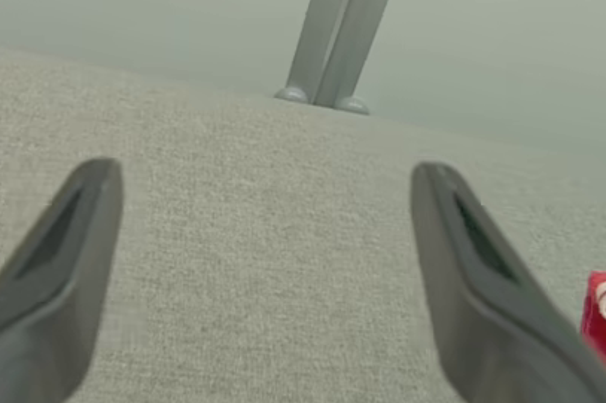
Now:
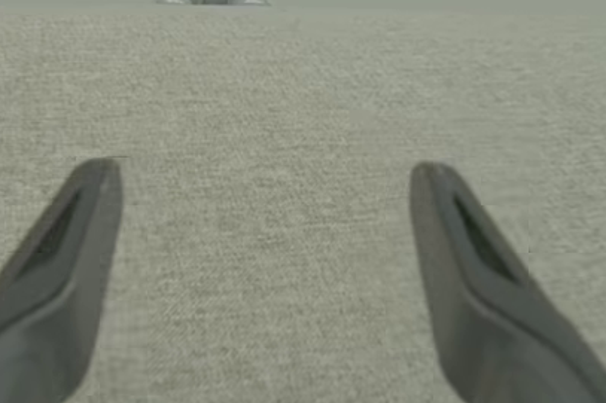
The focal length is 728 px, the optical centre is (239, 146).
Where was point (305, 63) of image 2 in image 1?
[381, 157]
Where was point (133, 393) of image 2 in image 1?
[263, 295]
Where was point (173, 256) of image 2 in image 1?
[288, 243]
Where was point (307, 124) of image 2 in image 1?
[374, 193]
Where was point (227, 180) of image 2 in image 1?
[321, 213]
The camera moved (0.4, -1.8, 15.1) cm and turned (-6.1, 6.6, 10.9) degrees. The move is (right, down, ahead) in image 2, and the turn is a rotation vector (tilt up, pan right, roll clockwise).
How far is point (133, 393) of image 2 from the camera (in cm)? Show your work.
Same point in image 1: (263, 295)
Lens distortion: small
Without the rotation = (263, 295) rotated by (6.1, -6.6, -10.9) degrees = (200, 217)
Shift in y = 217 − 393 = -176 px
Pixels from centre = 217 − 146 = 71 px
Depth = (focal length × move down − pixels from centre × move ahead) ÷ shift = (728 × (-1.8) − 71 × 15.1) ÷ (-176) = (-1310.4 − 1072.1) ÷ (-176) = -2382.5 ÷ (-176) = 13.5 cm
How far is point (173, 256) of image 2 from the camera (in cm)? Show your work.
Same point in image 1: (288, 243)
Lens distortion: small
Without the rotation = (288, 243) rotated by (6.1, -6.6, -10.9) degrees = (214, 162)
Shift in y = 162 − 256 = -94 px
Pixels from centre = 162 − 146 = 16 px
Depth = (focal length × move down − pixels from centre × move ahead) ÷ shift = (728 × (-1.8) − 16 × 15.1) ÷ (-94) = (-1310.4 − 241.6) ÷ (-94) = -1552 ÷ (-94) = 16.5 cm
